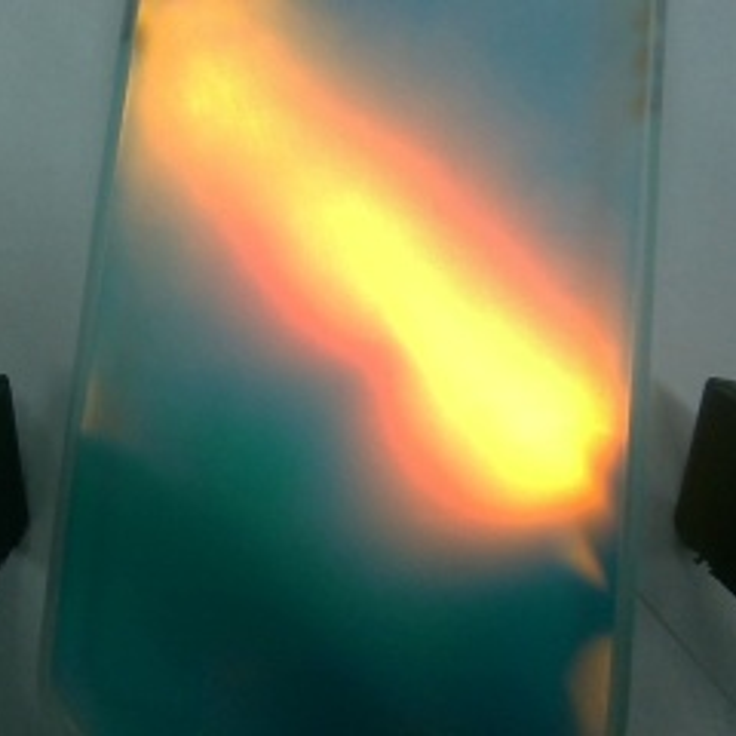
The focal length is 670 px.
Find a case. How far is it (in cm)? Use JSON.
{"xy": [360, 381], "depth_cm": 8.7}
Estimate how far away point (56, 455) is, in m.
0.090
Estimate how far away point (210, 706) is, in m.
0.084
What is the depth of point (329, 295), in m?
0.096
